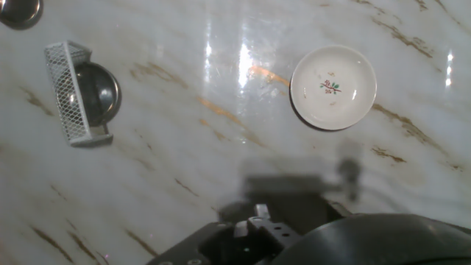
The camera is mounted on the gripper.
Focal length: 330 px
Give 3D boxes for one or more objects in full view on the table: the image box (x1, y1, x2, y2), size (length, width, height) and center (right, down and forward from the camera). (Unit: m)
1. white metal mesh basket: [45, 40, 113, 146]; [0.116, 0.039, 0.063]; [-0.187, -0.043, 0.399] m
2. white bowl: [290, 46, 377, 130]; [0.100, 0.098, 0.017]; [0.119, -0.055, 0.412] m

